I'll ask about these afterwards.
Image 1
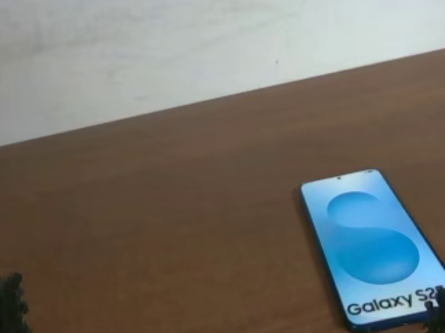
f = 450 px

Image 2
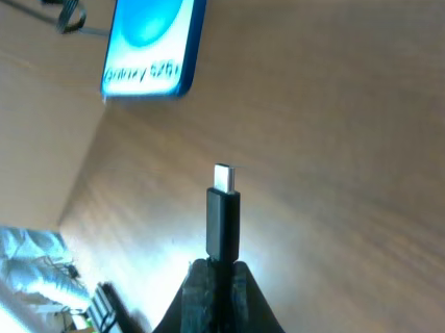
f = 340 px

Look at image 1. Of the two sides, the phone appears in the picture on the right.
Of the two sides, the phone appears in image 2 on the left.
